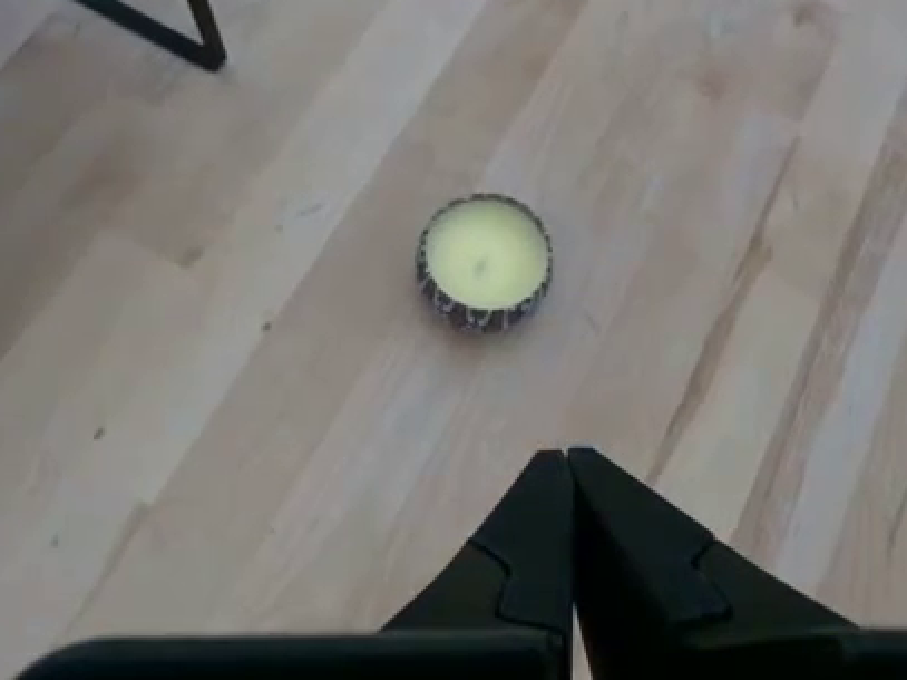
### Give me the width of the small round candle, please.
~59 mm

### Please tell me the depth of the small round candle as seen from the camera.
~330 mm

